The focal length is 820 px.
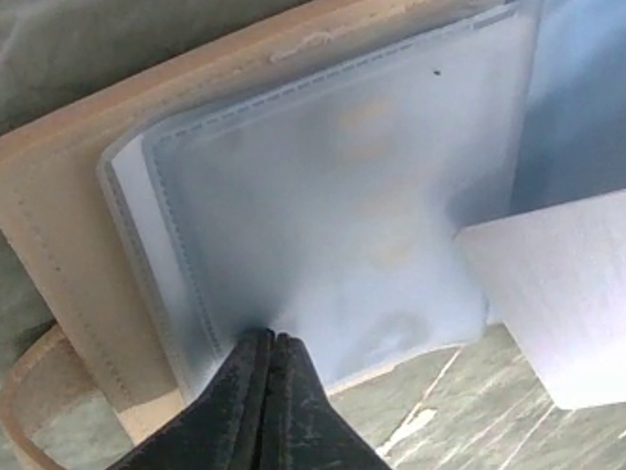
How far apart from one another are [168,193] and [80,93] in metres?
0.019

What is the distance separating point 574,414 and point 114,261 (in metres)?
0.232

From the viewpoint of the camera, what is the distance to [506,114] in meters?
0.132

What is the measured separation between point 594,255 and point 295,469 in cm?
8.7

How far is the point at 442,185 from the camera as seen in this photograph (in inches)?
5.44

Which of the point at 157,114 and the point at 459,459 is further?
the point at 459,459

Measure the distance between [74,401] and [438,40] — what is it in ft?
0.282

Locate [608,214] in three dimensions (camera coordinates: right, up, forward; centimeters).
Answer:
(5.1, 0.4, 14.1)

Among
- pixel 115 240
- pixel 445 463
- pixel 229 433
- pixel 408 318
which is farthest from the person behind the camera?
pixel 445 463

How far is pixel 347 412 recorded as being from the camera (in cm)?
20.5

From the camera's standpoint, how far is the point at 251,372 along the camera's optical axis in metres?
0.119

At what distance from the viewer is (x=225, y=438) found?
0.093 m

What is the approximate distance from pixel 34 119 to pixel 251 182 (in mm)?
32

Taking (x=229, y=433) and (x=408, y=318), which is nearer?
(x=229, y=433)

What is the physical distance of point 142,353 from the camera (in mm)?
137

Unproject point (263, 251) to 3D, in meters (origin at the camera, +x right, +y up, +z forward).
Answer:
(-0.008, -0.003, 0.130)

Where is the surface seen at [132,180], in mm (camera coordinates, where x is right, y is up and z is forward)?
(-24, 7, 108)

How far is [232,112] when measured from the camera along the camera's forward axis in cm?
10.8

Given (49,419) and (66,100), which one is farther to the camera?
(49,419)

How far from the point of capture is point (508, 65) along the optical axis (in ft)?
0.408

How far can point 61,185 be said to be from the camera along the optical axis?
0.106m

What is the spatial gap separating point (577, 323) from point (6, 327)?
4.25 inches

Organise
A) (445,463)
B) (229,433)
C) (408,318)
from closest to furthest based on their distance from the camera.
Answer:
1. (229,433)
2. (408,318)
3. (445,463)
